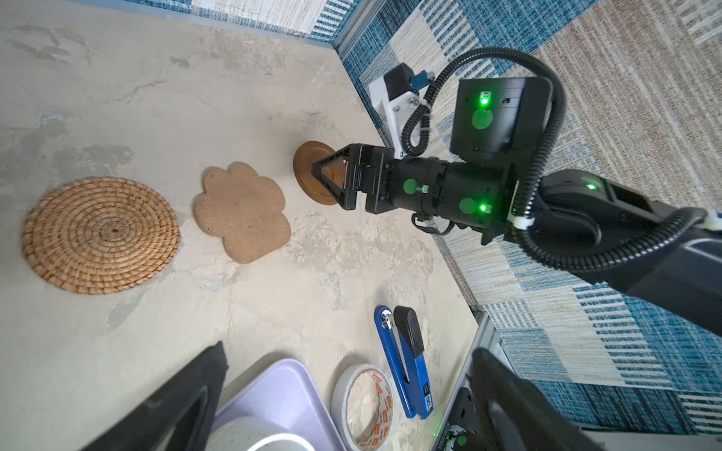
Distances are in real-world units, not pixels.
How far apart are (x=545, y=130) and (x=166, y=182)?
0.368 meters

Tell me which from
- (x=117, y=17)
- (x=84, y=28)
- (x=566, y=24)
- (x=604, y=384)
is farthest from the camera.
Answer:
(x=604, y=384)

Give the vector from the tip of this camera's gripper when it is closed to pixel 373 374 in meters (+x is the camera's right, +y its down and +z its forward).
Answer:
(0.039, 0.155, 0.261)

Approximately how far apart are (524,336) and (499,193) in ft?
1.787

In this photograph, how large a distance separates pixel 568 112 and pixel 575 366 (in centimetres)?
48.9

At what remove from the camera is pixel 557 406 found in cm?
58.9

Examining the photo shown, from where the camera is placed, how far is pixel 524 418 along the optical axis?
2.65 inches

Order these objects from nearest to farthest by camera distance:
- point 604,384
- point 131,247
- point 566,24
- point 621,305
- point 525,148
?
point 525,148 < point 131,247 < point 566,24 < point 621,305 < point 604,384

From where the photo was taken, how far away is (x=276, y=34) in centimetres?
50.8

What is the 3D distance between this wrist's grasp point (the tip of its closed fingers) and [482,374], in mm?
49

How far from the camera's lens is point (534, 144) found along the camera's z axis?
19.5 cm

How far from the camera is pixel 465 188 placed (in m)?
0.233

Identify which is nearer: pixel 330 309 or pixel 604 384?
pixel 330 309

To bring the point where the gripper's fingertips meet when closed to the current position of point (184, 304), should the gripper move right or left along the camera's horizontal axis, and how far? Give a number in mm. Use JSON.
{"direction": "left", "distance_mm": 165}

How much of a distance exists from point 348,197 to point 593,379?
2.174 ft

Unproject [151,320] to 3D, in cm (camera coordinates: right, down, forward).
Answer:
(-18.4, 9.1, 23.9)

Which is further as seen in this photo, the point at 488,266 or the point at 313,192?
the point at 488,266

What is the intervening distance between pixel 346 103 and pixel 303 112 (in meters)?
0.136

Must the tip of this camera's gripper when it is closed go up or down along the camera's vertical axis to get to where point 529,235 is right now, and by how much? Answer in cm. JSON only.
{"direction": "up", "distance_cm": 3.8}

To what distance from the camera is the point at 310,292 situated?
1.145 ft

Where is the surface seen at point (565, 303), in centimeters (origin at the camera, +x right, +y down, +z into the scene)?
(44.7, 16.4, 51.3)

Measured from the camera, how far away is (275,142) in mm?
402

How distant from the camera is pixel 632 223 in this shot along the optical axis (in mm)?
168

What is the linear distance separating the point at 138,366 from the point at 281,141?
0.314 m

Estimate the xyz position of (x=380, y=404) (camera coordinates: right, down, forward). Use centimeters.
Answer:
(4.8, 24.5, 35.3)

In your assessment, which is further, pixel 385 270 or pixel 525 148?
pixel 385 270

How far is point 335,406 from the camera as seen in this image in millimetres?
305
